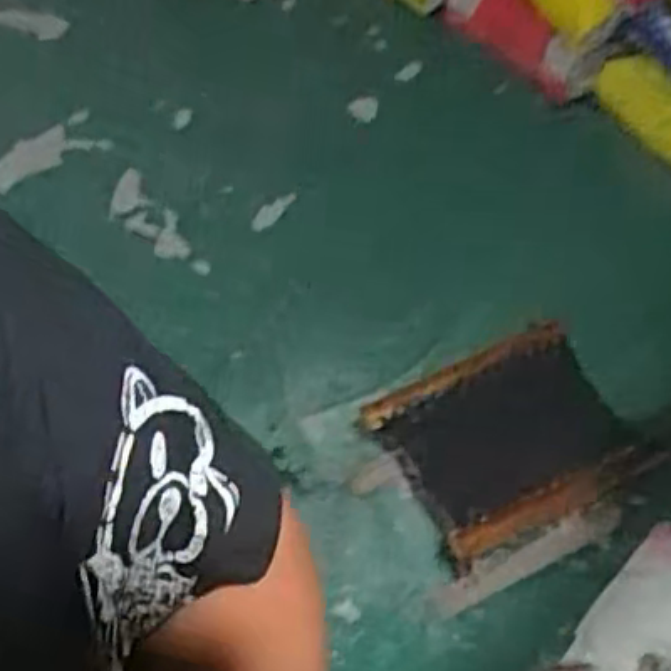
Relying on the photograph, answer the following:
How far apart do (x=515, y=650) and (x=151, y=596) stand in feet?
3.93

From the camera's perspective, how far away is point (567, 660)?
1389 millimetres

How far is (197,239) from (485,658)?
100.3 centimetres

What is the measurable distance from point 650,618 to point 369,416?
1.700 ft

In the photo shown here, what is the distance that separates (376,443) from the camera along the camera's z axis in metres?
1.57

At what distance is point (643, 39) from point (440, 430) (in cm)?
86.1

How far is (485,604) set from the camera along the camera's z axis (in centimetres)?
145.3

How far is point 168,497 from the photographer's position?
0.30 metres

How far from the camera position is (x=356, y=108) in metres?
2.13

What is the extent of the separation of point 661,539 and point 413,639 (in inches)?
16.87

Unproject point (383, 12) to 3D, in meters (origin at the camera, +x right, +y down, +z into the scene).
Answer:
(0.096, -0.680, 2.220)

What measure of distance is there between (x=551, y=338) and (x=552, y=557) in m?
0.35

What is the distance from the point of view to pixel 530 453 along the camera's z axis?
147.1 cm

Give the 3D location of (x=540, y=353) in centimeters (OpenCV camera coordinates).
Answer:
(28.5, 2.9, 141.4)

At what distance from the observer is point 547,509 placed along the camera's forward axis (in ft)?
4.27

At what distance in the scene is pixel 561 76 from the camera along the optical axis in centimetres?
208.1

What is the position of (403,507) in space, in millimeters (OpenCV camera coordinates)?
(106, 271, 1537)

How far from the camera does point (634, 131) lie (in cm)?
202.5
